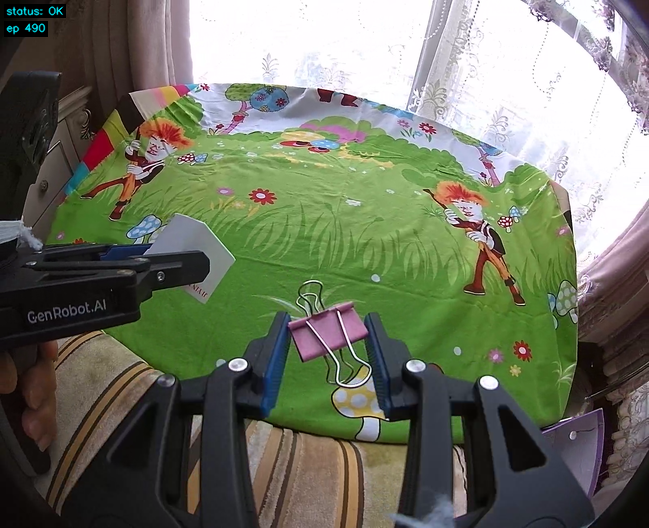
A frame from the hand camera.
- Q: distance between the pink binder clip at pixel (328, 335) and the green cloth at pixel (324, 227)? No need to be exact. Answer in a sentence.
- They're about 21 cm apart.
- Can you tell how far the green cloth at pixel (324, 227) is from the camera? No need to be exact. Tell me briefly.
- 31 cm or so.
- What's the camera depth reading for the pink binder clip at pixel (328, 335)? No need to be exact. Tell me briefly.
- Somewhere near 11 cm.
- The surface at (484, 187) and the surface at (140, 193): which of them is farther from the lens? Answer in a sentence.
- I'd go with the surface at (484, 187).
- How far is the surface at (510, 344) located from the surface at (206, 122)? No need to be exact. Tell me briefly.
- Estimated: 69 cm.
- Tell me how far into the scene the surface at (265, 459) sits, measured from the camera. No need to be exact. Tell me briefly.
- 11 cm from the camera.
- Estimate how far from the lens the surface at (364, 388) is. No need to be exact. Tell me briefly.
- Roughly 19 cm.
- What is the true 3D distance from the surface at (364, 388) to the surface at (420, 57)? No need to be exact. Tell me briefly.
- Just about 71 cm.
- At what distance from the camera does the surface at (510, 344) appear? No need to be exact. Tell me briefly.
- About 23 cm from the camera.
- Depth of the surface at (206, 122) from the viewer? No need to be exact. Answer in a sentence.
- I'd estimate 47 cm.
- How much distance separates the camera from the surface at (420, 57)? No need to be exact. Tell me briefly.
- Estimated at 46 cm.
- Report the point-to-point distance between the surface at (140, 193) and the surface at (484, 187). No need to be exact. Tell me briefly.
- Roughly 64 cm in a straight line.
